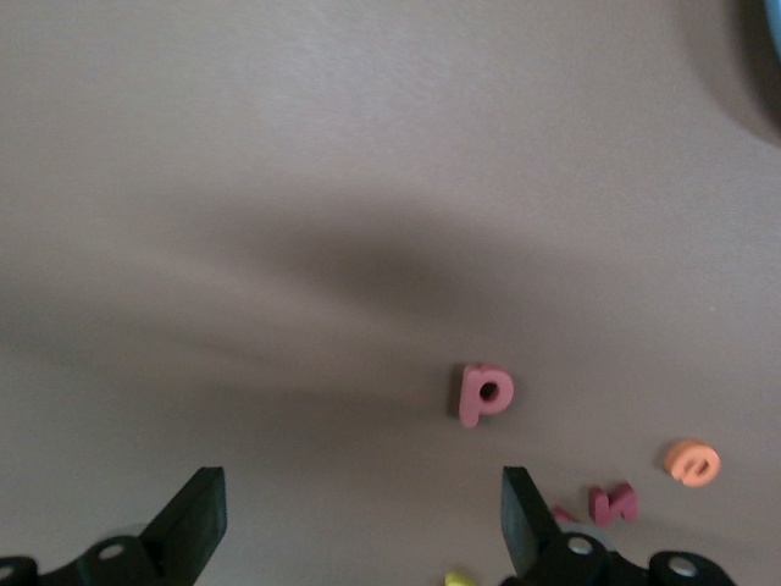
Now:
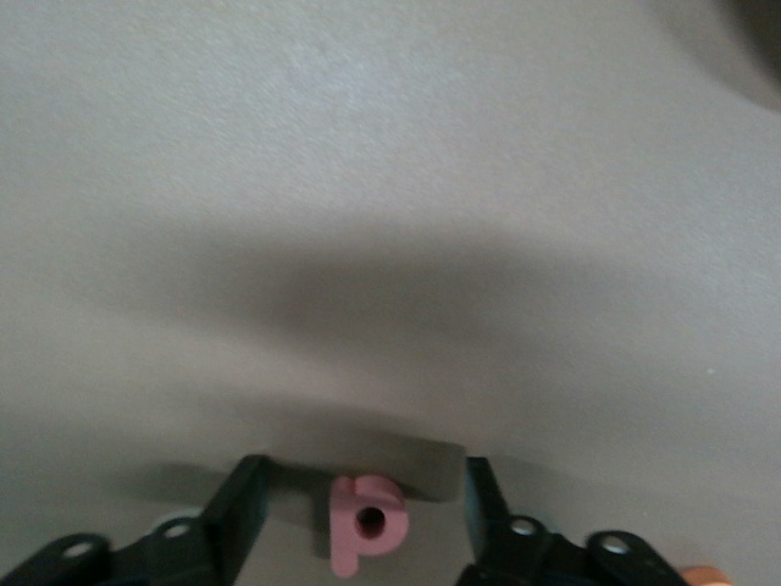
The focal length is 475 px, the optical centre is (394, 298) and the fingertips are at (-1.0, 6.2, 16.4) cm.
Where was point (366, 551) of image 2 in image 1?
[484, 410]
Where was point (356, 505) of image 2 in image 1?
[480, 380]
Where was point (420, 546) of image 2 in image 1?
[522, 408]
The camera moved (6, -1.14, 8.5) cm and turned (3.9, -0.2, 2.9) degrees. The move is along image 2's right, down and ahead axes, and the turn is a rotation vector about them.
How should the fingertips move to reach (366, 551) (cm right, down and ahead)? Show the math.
In image 1: (484, 410)
Lens distortion: small
Corrected for the turn = (484, 410) rotated by (-3.9, 0.2, -2.9) degrees = (494, 440)
Parallax in x = 494 − 366 = 128 px
Pixels from centre = 494 − 394 = 100 px
Depth = (focal length × move right − pixels from centre × move ahead) ÷ parallax = (475 × 6 − 100 × 8.5) ÷ 128 = (2850 − 850) ÷ 128 = 2000 ÷ 128 = 15.6 cm
Right of the camera = (x − centre x) × depth ÷ focal length = (366 − 394) × 15.6 ÷ 475 = -0.9 cm
Down from the camera = (y − centre y) × depth ÷ focal length = (551 − 298) × 15.6 ÷ 475 = 8.3 cm
From the fingertips = (right, down, depth) − fingertips = (-0.9, 8.3, 15.6) − (-1.0, 6.2, 16.4) = (0.1, 2.1, -0.8) cm
If I closed now, would that point be between the fingertips? no
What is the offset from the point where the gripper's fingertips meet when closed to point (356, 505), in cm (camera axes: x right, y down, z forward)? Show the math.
In image 1: (480, 380)
Lens distortion: small
Corrected for the turn = (480, 380) rotated by (-3.9, 0.2, -2.9) degrees = (488, 409)
Parallax in x = 488 − 356 = 132 px
Pixels from centre = 488 − 394 = 94 px
Depth = (focal length × move right − pixels from centre × move ahead) ÷ parallax = (475 × 6 − 94 × 8.5) ÷ 132 = (2850 − 799) ÷ 132 = 2051 ÷ 132 = 15.5 cm
Right of the camera = (x − centre x) × depth ÷ focal length = (356 − 394) × 15.5 ÷ 475 = -1.2 cm
Down from the camera = (y − centre y) × depth ÷ focal length = (505 − 298) × 15.5 ÷ 475 = 6.8 cm
From the fingertips = (right, down, depth) − fingertips = (-1.2, 6.8, 15.5) − (-1.0, 6.2, 16.4) = (-0.2, 0.6, -0.9) cm
If I closed now, would that point be between the fingertips? yes
